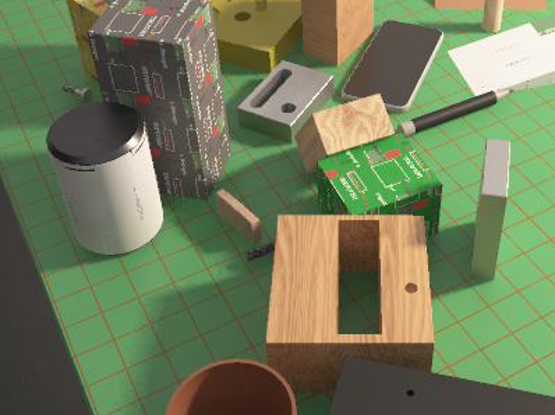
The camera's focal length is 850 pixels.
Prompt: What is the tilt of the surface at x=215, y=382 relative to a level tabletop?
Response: About 89°.

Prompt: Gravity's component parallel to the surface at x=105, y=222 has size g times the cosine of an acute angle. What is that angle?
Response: About 0°.

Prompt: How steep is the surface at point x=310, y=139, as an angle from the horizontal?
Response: About 90°.

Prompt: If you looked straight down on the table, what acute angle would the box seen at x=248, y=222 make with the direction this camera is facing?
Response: About 35°.

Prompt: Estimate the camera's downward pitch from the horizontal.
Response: About 46°.

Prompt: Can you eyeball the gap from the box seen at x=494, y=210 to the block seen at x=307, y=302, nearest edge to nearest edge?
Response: About 4 centimeters.

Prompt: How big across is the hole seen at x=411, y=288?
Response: About 1 centimeter.

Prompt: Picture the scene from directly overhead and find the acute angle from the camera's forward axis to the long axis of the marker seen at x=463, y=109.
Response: About 69°.

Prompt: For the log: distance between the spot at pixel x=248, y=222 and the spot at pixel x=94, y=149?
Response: About 14 centimeters.

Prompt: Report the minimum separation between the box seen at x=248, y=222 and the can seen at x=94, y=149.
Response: About 5 centimeters.

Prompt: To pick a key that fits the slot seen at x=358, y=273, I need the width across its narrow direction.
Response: About 3 centimeters.

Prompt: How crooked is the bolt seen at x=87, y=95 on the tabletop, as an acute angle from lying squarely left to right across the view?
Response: About 30°.

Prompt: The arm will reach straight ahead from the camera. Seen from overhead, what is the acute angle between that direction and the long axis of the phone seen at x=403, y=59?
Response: About 27°.

